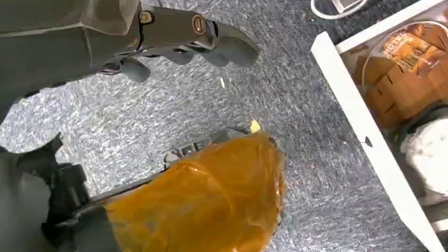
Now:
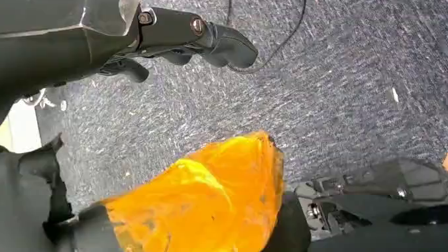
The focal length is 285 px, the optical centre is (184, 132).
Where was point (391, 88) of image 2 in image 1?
[220, 78]
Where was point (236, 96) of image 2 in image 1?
[116, 85]
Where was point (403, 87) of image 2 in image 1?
[226, 77]
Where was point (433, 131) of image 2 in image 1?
[244, 107]
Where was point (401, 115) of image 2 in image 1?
[227, 97]
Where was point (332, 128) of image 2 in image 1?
[186, 108]
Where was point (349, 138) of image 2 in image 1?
[198, 115]
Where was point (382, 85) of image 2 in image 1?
[215, 75]
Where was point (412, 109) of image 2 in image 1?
[232, 92]
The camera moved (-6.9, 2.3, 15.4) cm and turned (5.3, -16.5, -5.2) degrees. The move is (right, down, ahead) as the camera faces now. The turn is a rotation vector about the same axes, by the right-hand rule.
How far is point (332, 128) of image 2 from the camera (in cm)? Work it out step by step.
In image 1: (186, 108)
Lens distortion: small
Corrected for the turn = (186, 108) rotated by (-5.3, 16.5, 5.2) degrees = (271, 138)
Disparity in x = 271 - 332 = -61 px
Pixels from centre = 271 - 184 = 87 px
Depth = (focal length · move right - pixels from centre · move ahead) / disparity = (285 · (-6.9) - 87 · 15.4) / (-61) = (-1966.5 - 1339.8) / (-61) = -3306.3 / (-61) = 54.2 cm
